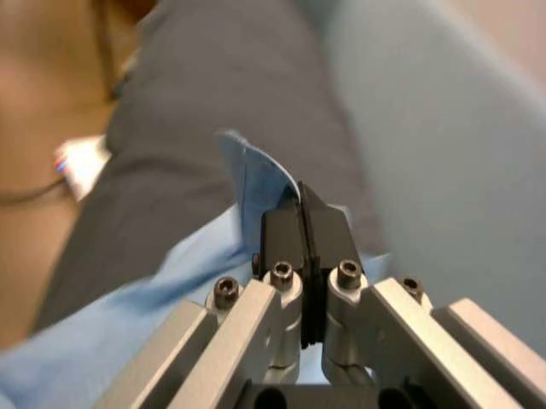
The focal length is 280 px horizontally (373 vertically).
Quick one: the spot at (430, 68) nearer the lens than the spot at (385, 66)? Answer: Yes.
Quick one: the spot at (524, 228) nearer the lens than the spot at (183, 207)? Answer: No.
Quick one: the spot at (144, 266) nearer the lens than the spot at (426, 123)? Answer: Yes.
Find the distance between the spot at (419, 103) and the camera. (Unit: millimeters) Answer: About 705 millimetres.
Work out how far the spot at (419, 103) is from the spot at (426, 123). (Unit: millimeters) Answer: About 55 millimetres.
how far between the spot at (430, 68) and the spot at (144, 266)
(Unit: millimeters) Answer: About 752 millimetres.
